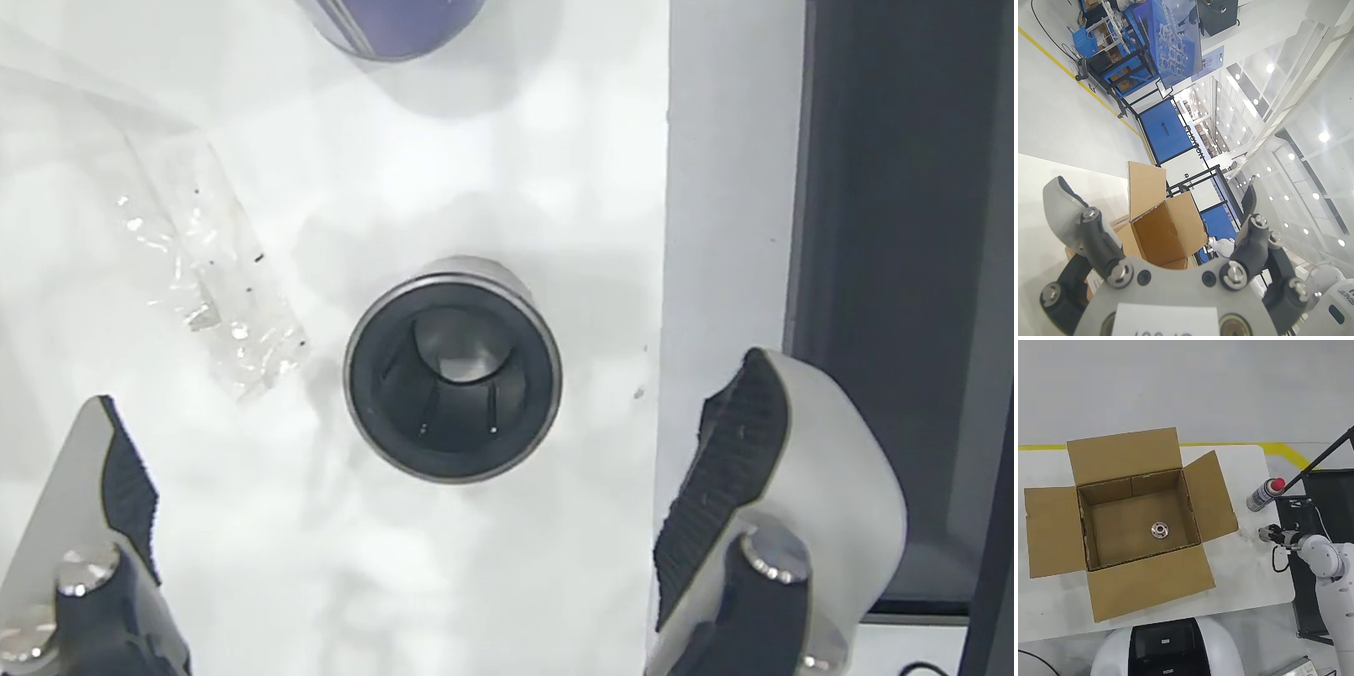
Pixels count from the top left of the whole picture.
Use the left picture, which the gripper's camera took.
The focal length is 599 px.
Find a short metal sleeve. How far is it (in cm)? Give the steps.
Position in the image: (452, 385)
Edges: (358, 428), (547, 328)
Apparent size = √((547 − 358)² + (428 − 328)²) = 214 px
True size ≈ 5.0 cm
Distance = focal length × true size / apparent size = 599 × 5.0 / 214 = 14.0 cm
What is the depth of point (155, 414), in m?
0.230
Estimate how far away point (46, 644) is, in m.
0.071
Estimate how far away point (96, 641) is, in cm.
6.7
